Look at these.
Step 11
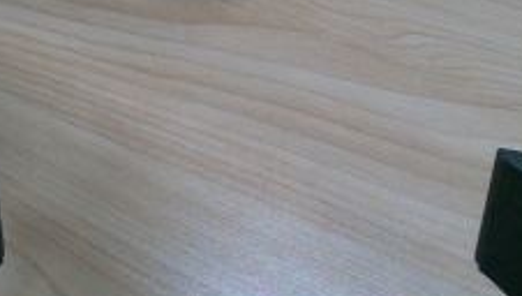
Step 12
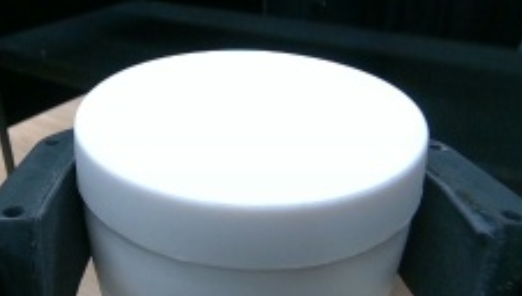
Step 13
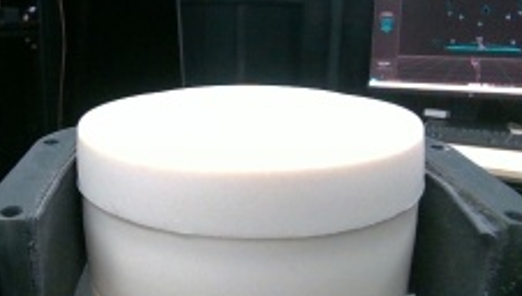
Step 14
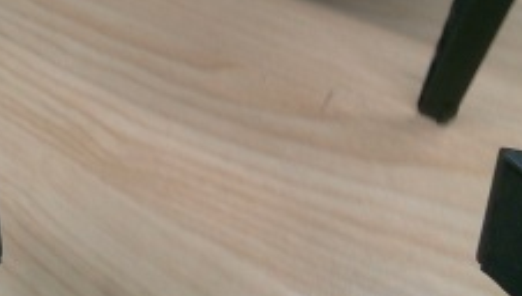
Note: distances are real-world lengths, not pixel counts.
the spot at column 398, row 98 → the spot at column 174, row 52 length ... 0.096 metres
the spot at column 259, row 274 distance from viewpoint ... 0.143 metres
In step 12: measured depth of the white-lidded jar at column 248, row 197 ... 0.063 metres
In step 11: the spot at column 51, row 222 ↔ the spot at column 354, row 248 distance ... 0.079 metres
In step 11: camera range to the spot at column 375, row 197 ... 0.150 metres
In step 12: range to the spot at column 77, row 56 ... 0.330 metres
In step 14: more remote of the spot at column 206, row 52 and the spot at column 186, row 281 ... The spot at column 206, row 52
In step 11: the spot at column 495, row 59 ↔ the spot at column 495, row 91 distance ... 0.018 metres
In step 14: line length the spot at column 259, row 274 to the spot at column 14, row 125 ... 0.100 metres
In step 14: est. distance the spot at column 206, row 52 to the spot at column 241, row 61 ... 0.016 metres
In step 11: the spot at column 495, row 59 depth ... 0.201 metres
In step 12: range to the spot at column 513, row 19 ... 1.989 metres
